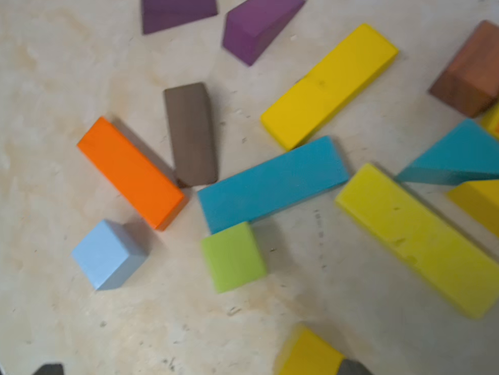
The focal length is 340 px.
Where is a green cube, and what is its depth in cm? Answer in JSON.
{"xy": [233, 257], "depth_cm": 19.0}
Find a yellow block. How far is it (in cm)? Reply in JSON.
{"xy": [307, 371], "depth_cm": 16.4}
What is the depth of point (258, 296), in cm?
21.0
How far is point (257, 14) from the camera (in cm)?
24.1
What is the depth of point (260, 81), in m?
0.246
